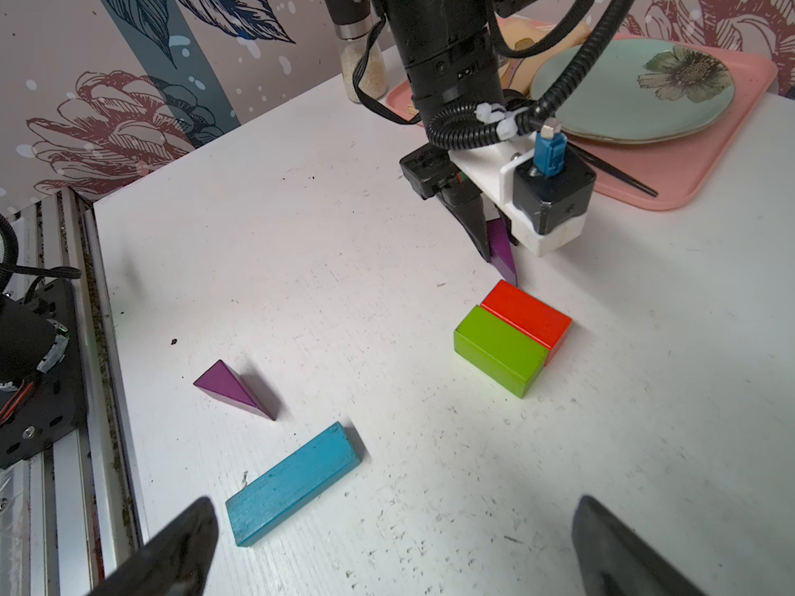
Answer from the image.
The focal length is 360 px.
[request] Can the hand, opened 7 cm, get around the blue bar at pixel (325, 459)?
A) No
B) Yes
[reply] B) Yes
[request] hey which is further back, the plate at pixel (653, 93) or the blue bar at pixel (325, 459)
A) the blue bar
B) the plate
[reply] B) the plate
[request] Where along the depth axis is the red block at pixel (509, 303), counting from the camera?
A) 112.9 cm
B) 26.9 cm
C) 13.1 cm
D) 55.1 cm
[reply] B) 26.9 cm
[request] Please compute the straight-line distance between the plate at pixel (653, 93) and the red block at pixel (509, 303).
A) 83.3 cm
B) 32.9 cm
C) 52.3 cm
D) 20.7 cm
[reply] B) 32.9 cm
